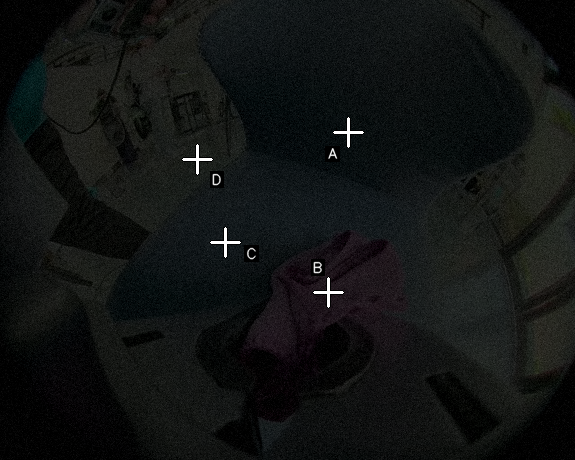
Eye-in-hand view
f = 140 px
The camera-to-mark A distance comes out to 16.1 centimetres.
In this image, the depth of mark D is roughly 115.4 centimetres.
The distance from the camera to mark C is 14.3 centimetres.
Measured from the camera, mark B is 5.3 centimetres away.
